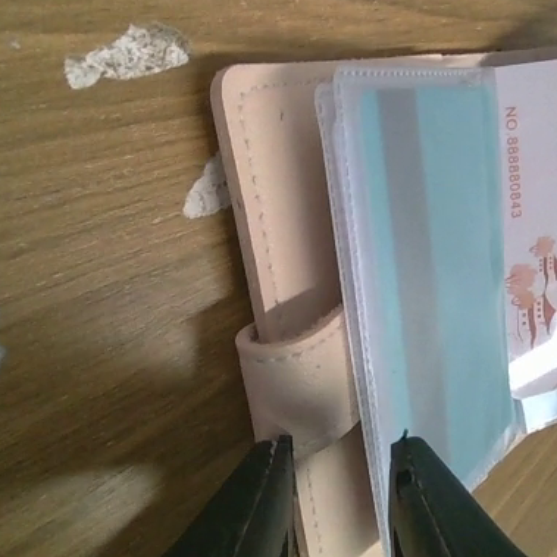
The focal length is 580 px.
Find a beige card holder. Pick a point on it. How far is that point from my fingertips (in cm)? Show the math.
Where the fingertips would meet: pixel (341, 475), depth ≈ 9.5 cm
Beige card holder: pixel (291, 351), depth ≈ 9.2 cm
Ahead = object depth - fingertip depth = 9.2 - 9.5 = -0.3 cm
Right of the fingertips ≈ -0.8 cm
Down from the fingertips ≈ -2.1 cm
Distance = √(ahead² + right² + down²) = √((-0.3)² + (-0.8)² + (-2.1)²) = 2.3 cm
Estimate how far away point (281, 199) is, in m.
0.097
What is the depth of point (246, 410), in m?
0.101
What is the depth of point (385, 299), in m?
0.101
